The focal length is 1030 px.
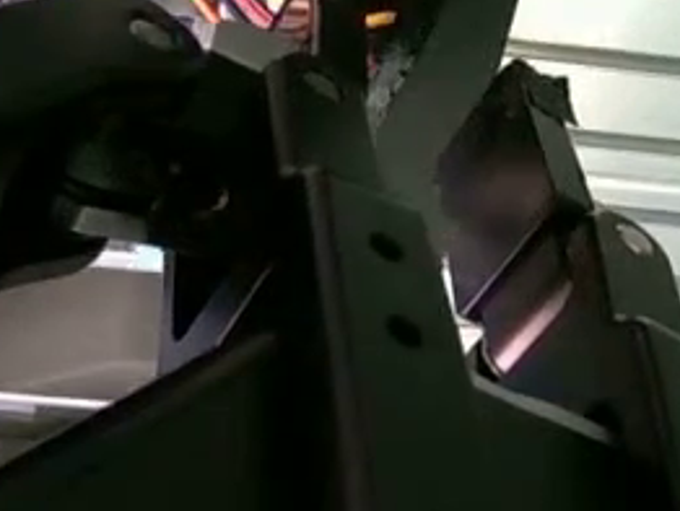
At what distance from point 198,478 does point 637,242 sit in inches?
2.75

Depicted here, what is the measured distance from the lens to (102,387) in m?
0.258

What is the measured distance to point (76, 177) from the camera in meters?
0.102

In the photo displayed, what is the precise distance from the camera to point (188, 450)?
0.074 meters

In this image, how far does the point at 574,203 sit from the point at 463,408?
0.175 ft

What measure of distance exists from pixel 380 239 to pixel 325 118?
2.5 centimetres

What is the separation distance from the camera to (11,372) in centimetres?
25.9

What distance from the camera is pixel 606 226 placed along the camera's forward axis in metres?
0.122

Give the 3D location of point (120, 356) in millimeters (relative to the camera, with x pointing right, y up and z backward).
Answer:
(-56, -26, -268)

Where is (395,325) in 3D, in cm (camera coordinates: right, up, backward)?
(0.5, -0.6, -8.6)

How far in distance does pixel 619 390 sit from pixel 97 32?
0.207 ft

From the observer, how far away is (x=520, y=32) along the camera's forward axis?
1.220 feet

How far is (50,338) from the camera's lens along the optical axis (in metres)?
0.272

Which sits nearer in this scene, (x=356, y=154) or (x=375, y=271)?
(x=375, y=271)

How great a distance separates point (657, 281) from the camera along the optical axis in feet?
0.390

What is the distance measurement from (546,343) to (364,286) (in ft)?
0.124

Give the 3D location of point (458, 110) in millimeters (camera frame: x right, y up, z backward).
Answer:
(21, 26, -184)

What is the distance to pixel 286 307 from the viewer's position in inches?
3.58
